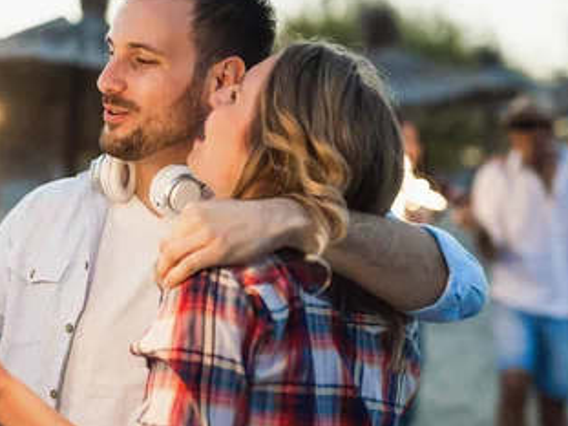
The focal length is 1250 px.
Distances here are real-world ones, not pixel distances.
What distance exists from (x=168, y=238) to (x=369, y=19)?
464 inches

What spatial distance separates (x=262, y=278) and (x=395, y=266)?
0.31 metres

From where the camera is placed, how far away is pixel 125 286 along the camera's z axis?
7.67 feet

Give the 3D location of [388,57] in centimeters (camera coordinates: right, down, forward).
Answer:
(108, -162, 1325)

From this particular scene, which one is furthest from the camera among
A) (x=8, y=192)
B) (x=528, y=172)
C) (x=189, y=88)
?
(x=8, y=192)

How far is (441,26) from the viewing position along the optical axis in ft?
182

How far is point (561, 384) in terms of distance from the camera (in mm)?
6236

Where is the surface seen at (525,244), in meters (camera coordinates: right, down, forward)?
(1.21, 0.16, 6.41)

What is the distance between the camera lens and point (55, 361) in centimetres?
227

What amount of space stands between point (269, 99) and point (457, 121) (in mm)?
37561

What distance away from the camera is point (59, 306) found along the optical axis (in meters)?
2.29

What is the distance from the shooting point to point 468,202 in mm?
6817

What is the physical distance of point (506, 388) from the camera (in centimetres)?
627

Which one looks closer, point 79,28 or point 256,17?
point 256,17

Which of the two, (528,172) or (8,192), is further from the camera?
(8,192)

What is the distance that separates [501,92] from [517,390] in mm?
9495

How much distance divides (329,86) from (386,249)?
27 cm

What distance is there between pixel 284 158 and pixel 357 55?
0.23m

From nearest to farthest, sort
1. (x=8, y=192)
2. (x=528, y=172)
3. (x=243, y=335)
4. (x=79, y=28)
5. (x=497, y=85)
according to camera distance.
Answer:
(x=243, y=335), (x=79, y=28), (x=528, y=172), (x=497, y=85), (x=8, y=192)

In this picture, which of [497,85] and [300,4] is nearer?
[497,85]

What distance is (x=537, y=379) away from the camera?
20.7 feet

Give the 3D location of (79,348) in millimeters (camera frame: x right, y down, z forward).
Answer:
(-380, 251, 2298)

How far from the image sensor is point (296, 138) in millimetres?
1828
